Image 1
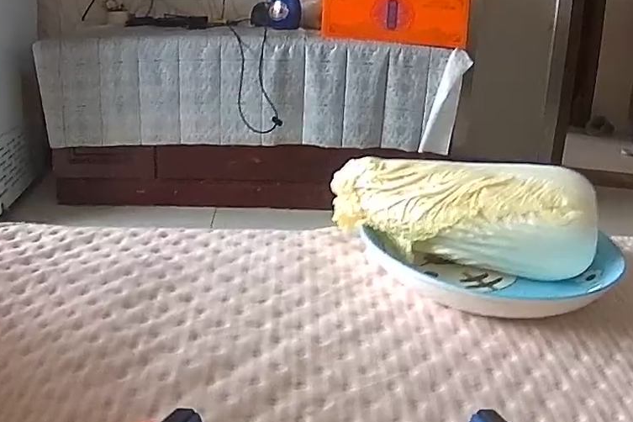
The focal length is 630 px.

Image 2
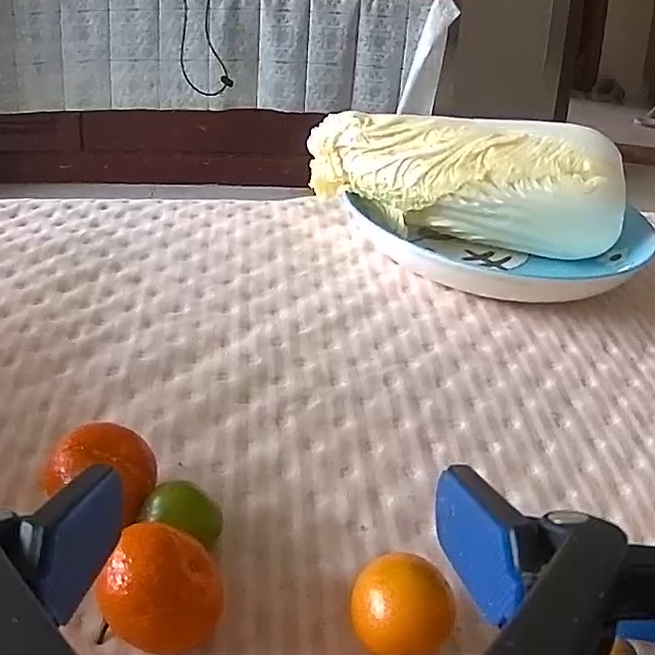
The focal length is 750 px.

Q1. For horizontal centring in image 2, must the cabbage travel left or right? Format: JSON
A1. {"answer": "left"}

